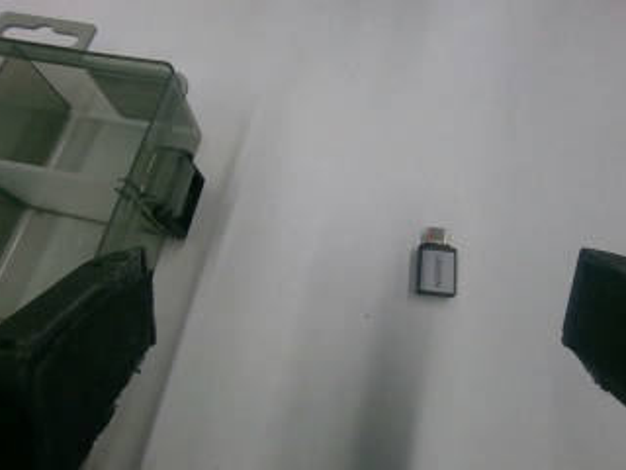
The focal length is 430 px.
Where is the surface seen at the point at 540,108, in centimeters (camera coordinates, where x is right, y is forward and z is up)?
(10.4, 19.0, 5.7)

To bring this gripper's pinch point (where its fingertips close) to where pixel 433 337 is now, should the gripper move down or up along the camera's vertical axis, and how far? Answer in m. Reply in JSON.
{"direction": "down", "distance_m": 0.031}

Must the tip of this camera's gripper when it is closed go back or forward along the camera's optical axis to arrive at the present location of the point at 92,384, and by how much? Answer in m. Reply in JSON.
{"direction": "back", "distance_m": 0.047}

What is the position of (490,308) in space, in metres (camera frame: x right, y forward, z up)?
(0.068, 0.161, -0.028)

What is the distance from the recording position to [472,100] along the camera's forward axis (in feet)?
0.631

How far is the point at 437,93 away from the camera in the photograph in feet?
0.637

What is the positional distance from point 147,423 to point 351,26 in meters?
0.196

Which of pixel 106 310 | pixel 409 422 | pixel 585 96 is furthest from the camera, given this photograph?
pixel 585 96

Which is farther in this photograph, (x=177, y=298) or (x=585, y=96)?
(x=585, y=96)

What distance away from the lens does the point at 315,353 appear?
158mm

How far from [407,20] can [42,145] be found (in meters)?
0.178

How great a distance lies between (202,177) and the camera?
0.567ft

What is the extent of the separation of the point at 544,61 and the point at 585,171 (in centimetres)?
5.9

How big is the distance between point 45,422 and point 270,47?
0.625ft

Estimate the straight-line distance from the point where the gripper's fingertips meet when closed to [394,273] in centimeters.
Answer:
5.8

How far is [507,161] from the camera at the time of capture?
0.595 feet

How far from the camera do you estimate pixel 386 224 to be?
17.4 centimetres

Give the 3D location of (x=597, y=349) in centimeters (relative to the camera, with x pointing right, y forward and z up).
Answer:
(5.6, 8.2, -2.3)

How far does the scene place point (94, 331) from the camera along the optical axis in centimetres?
6.7

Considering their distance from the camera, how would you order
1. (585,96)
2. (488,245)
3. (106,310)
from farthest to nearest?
(585,96) > (488,245) > (106,310)

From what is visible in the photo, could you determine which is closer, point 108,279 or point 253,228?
point 108,279

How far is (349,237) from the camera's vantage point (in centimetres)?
17.2

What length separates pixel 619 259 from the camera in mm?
81

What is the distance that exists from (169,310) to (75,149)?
3.39 inches

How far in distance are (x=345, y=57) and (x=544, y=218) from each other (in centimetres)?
11.6

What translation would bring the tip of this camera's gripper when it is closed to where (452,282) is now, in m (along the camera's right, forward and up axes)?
(0.041, 0.045, -0.010)

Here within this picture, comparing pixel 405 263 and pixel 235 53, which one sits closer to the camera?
pixel 405 263
